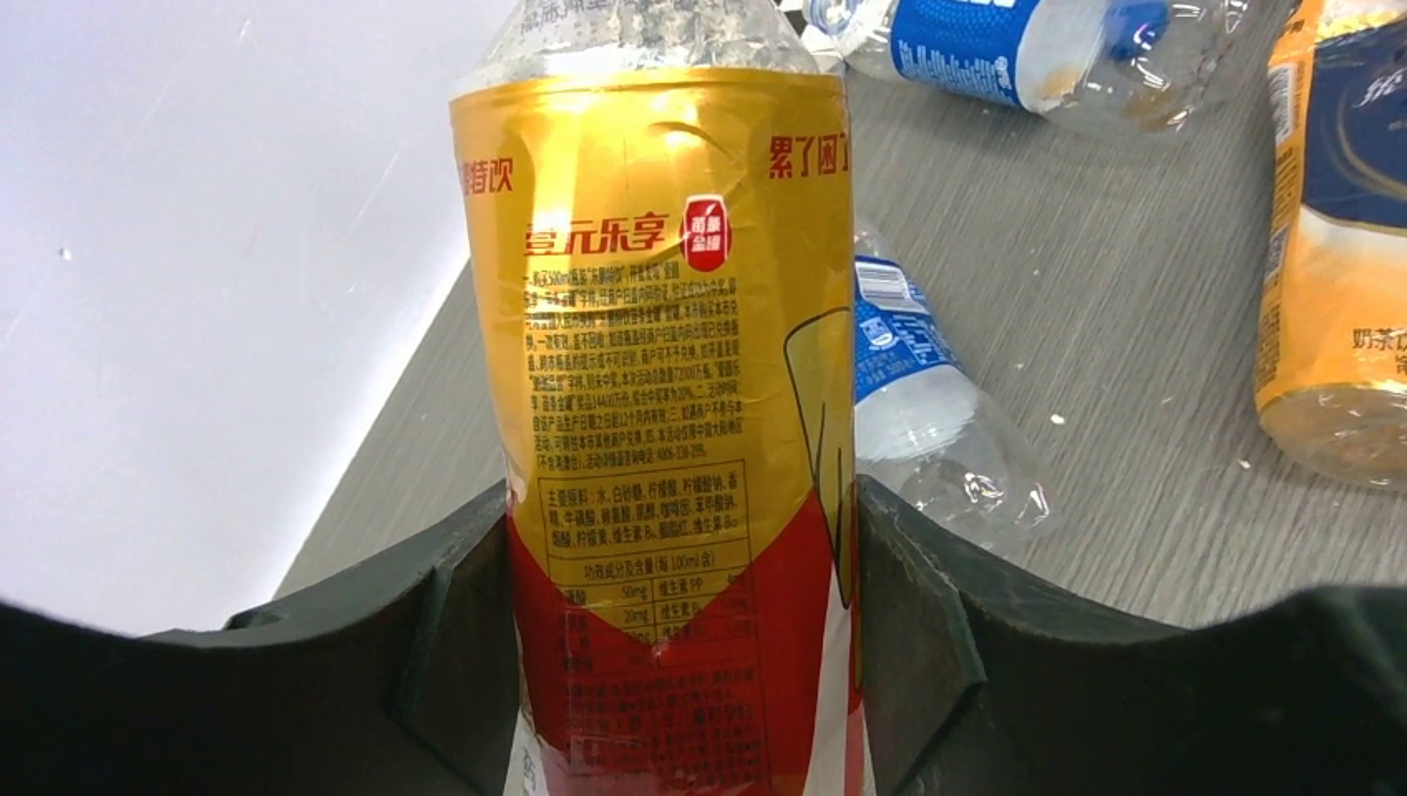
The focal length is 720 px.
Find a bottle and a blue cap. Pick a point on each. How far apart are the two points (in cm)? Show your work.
Bottle: at (1097, 62), depth ≈ 32.1 cm
Blue cap: at (1140, 33), depth ≈ 32.2 cm
Offset across the image ≈ 2.4 cm
Depth offset = 32.2 − 32.1 = 0.1 cm
Straight-line distance = √(offset across the image² + depth offset²) = √(2.4² + 0.1²) = 2.4 cm
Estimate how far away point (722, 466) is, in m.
0.098
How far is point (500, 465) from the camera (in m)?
0.492
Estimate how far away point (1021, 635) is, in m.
0.064
